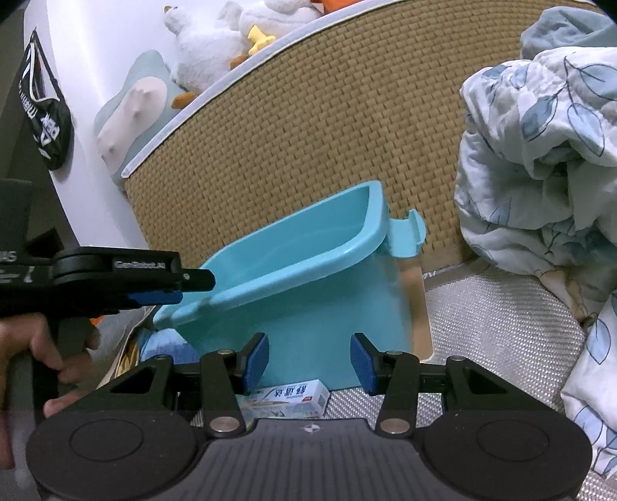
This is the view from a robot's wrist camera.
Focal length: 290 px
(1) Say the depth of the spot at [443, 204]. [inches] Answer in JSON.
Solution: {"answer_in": 14.9}
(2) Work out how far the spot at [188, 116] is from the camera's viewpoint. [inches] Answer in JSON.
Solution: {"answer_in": 18.3}
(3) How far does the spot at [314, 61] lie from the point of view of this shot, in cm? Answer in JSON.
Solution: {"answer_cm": 38.1}
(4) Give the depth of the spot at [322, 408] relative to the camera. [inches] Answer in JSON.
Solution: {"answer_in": 9.8}
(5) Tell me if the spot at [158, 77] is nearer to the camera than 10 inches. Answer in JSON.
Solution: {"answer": false}
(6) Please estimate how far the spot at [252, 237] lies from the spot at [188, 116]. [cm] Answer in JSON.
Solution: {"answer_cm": 28.6}
